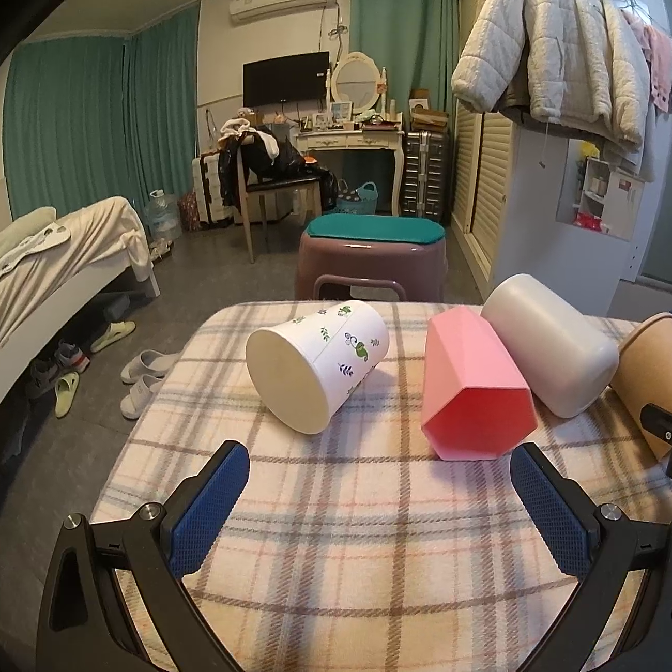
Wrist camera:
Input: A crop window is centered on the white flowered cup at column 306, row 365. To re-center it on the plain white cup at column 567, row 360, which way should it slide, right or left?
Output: right
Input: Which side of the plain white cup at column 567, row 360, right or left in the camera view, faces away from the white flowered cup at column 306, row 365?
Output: right
